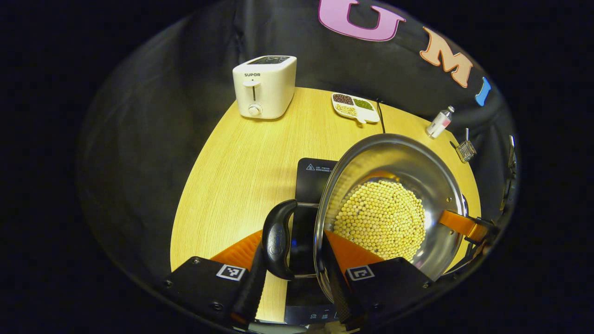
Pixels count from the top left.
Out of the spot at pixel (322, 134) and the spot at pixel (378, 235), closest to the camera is the spot at pixel (378, 235).
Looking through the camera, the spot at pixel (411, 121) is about 18.1 inches away.
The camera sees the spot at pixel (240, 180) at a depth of 9.7 inches.
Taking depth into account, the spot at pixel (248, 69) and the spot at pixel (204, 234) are 13.7 inches apart.
